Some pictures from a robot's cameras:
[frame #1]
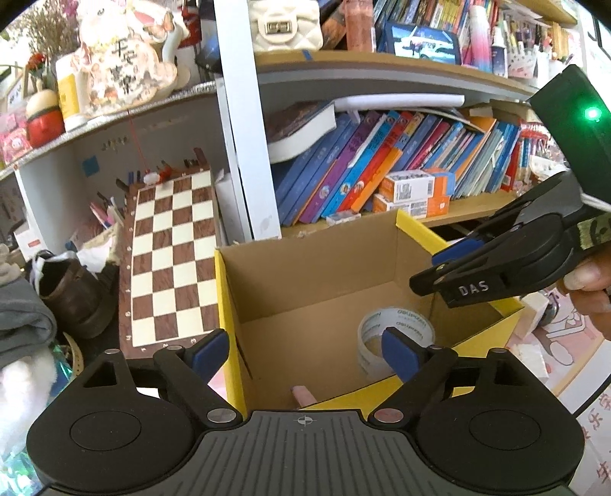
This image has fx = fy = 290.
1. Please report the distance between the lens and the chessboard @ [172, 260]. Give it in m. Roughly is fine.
0.34 m
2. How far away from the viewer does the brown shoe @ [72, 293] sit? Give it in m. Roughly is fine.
0.25 m
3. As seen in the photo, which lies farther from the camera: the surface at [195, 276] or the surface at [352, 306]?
the surface at [352, 306]
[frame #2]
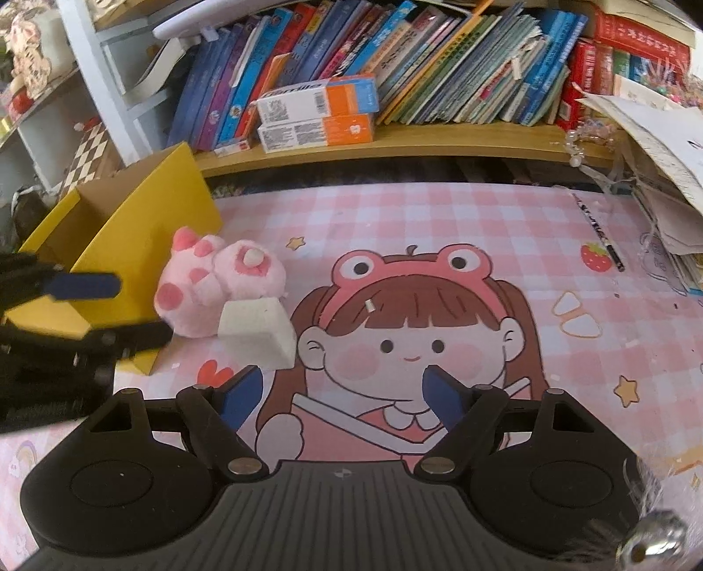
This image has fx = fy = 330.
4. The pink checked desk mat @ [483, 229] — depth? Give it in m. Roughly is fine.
0.30 m
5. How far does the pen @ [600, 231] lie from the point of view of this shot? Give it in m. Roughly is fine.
0.26 m
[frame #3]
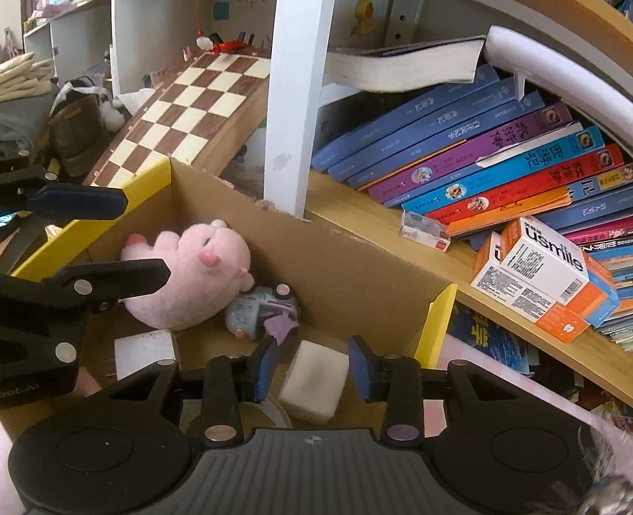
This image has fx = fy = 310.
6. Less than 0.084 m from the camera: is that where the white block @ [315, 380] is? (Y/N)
N
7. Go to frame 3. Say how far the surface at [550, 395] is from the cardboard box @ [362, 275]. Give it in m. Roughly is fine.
0.27 m
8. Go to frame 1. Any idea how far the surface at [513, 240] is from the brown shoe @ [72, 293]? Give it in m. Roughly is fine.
0.41 m
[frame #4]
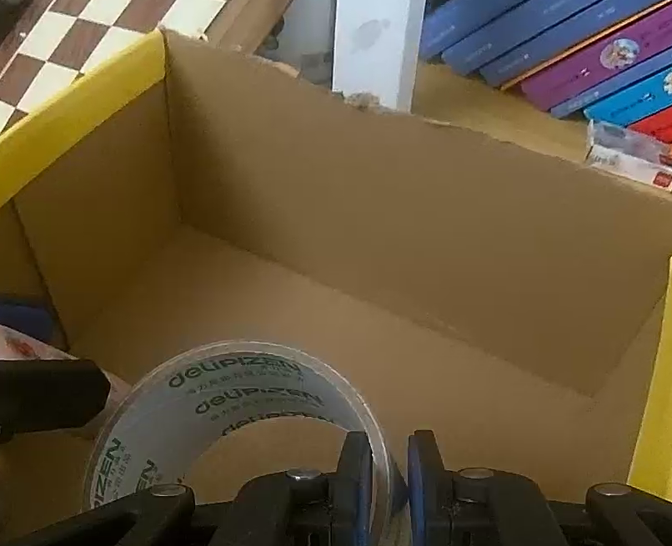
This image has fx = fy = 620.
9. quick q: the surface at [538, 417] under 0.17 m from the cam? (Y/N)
N
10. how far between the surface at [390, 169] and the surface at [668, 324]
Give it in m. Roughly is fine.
0.12 m
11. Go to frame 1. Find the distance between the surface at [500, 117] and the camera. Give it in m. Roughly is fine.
0.57 m
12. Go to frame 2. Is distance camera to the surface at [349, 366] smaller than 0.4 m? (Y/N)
Y
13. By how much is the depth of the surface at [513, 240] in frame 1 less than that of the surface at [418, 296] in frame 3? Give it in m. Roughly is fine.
0.07 m
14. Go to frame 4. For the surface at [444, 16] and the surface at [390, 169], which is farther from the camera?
the surface at [444, 16]
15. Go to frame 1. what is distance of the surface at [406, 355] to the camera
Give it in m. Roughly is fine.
0.11 m
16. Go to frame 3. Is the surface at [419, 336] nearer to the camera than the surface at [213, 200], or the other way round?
the surface at [419, 336]
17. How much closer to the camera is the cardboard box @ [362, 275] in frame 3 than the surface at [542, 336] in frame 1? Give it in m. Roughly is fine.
0.08 m
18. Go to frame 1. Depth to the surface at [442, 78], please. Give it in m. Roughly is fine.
0.44 m
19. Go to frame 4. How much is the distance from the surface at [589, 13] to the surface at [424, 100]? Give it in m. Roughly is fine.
0.11 m
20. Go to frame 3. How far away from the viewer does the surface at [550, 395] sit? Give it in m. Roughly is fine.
0.25 m
